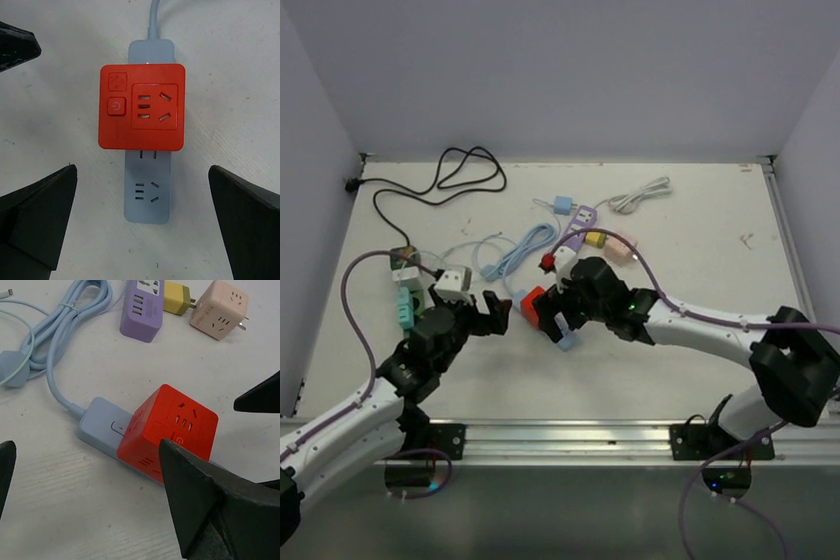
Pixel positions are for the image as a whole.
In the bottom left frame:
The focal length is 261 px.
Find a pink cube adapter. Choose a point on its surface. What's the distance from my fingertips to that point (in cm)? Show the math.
Where the fingertips would meet: pixel (87, 445), depth ~ 14.8 cm
Pink cube adapter: pixel (220, 308), depth ~ 35.8 cm
Forward = object depth - fingertip depth = 35.8 - 14.8 = 21.0 cm
Right of the fingertips ~ 17.2 cm
Down from the fingertips ~ -15.5 cm
Distance = sqrt(forward**2 + right**2 + down**2) = sqrt(21.0**2 + 17.2**2 + (-15.5)**2) = 31.3 cm
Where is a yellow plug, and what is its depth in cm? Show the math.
Location: (177, 296)
Edges: (179, 314), (180, 284)
Span in pixels = sqrt((180 - 179)**2 + (314 - 284)**2) = 30 px
True span ~ 4.7 cm
Distance = focal length * true span / span in pixels = 261 * 4.7 / 30 = 40.9 cm
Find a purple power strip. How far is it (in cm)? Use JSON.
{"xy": [144, 304], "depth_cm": 34.7}
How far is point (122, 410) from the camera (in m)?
0.270
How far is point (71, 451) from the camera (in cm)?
26.5
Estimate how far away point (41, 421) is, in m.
0.270
